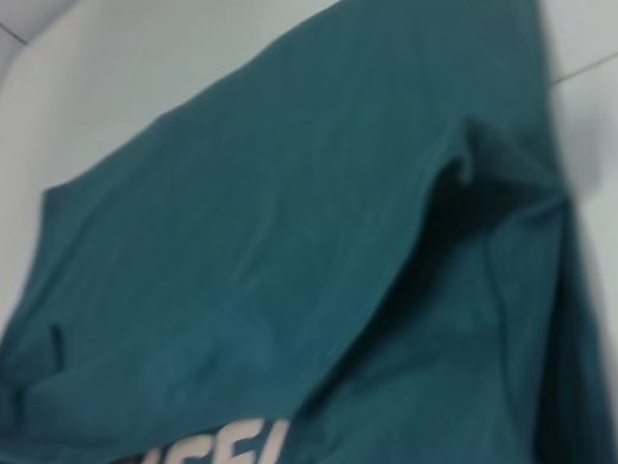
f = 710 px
Q1. 1000 mm: is point x=339, y=20 farther than that from the camera? Answer yes or no.
A1. No.

Q2. I want to know how far point x=573, y=52 is from the camera. Measure in millimetres.
A2. 378 mm.

Q3. Which of these two is further from the camera: point x=258, y=441, point x=107, y=24?
A3. Point x=107, y=24.

Q4. Farther one, point x=531, y=292 or point x=86, y=140?
A4. Point x=86, y=140.

Q5. is the camera less than 550 mm away from point x=301, y=348
Answer yes or no.
A5. Yes.

